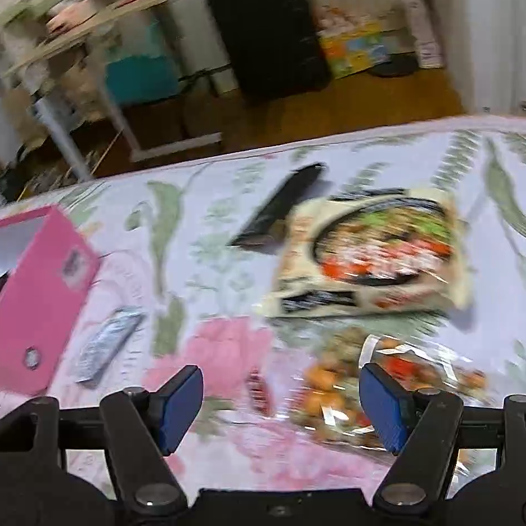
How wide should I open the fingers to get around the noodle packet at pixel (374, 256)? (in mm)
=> 160 millimetres
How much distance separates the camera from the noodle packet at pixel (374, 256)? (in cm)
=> 33.2 centimetres
